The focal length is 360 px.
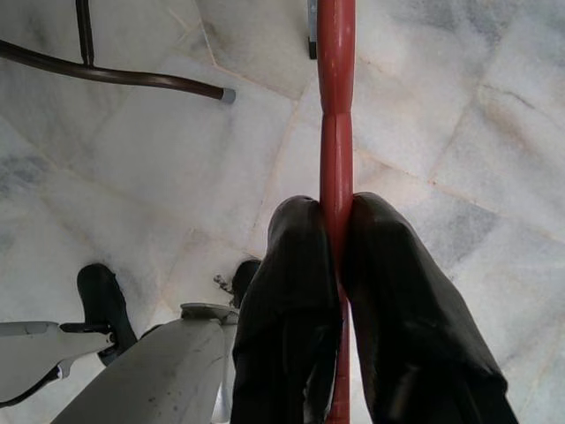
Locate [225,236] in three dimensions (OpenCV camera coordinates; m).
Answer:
(-0.108, 0.052, 0.642)

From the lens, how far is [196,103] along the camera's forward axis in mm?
648

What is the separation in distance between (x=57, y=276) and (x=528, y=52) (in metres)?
0.949

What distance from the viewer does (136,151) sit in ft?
2.138

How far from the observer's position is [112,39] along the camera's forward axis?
655mm

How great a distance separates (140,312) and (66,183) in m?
0.275

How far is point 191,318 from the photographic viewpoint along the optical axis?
30.8 centimetres

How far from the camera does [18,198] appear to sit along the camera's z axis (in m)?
0.661

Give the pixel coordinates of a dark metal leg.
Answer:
[115,75]

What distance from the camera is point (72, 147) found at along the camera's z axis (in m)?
0.657

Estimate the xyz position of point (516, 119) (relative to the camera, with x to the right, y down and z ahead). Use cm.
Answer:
(41.5, -15.7, 64.3)

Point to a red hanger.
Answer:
(335, 106)

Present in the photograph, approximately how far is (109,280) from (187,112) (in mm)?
331

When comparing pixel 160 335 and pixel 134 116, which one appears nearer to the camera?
pixel 160 335

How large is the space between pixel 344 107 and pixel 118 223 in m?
0.648

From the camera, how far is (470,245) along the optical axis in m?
0.641

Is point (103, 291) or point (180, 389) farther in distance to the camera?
point (103, 291)

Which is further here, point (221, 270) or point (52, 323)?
point (221, 270)

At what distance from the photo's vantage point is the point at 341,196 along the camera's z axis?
88 mm
